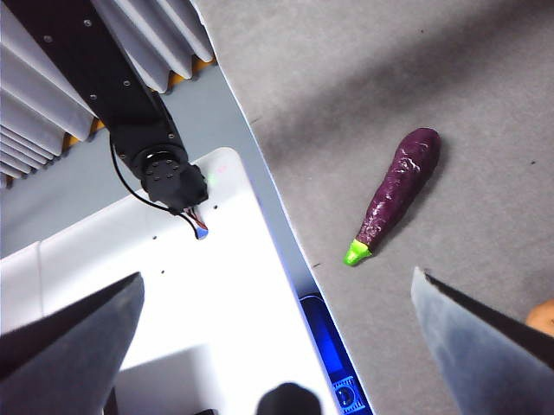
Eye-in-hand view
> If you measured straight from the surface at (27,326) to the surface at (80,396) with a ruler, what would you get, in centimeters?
approx. 2.1 cm
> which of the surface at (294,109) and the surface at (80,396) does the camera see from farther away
the surface at (294,109)
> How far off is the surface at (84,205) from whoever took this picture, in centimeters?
approx. 160.5 cm
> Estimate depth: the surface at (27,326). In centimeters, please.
approx. 9.0 cm
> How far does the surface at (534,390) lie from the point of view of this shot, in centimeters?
approx. 8.0 cm
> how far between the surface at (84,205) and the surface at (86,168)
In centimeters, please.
approx. 17.5 cm
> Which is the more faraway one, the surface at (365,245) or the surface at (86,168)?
the surface at (86,168)
